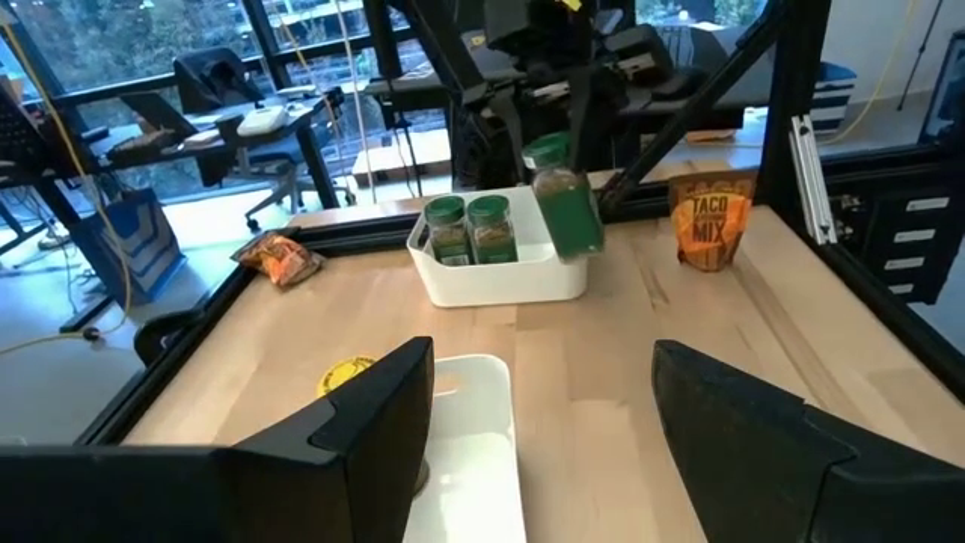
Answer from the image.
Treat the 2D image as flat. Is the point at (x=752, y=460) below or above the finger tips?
Below.
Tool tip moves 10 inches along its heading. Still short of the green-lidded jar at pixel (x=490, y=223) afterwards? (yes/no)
Yes.
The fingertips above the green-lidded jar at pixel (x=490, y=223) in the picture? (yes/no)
No.
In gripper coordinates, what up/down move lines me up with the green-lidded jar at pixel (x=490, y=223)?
Down by 6.7 centimetres.
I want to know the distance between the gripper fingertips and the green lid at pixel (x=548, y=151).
30.5 centimetres.
